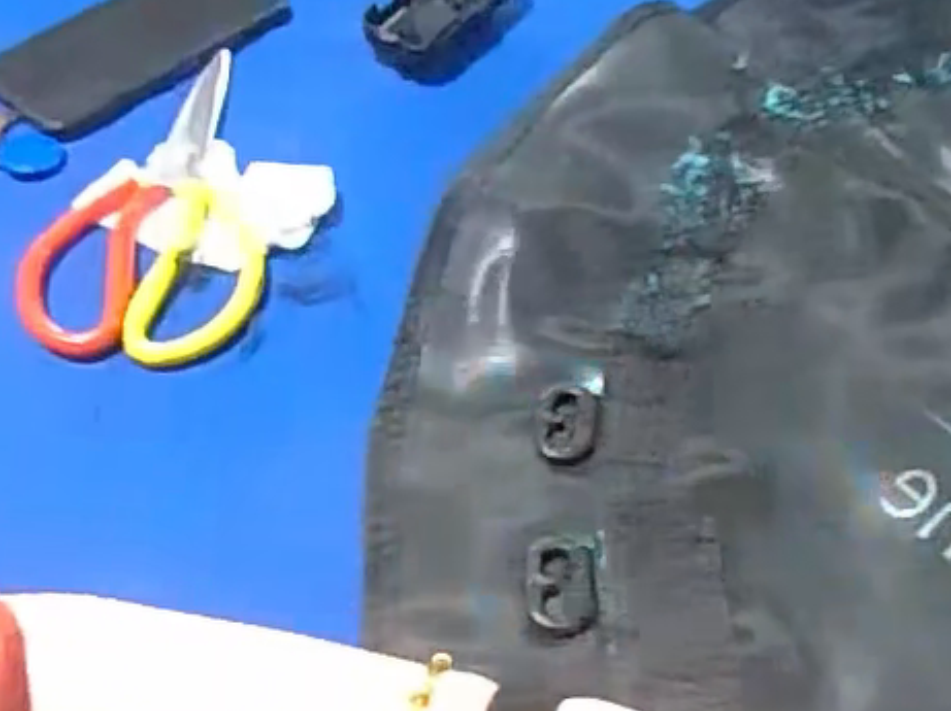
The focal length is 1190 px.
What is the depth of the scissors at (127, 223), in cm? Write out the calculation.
Edge pixels: (230, 71), (14, 291)
Real size across the line of sight: about 15.6 cm
Size in pixels = sqrt((230 - 14)^2 + (291 - 71)^2) = 308 px
Distance = focal length * real size / size in pixels = 1190 * 15.6 / 308 = 60.3 cm
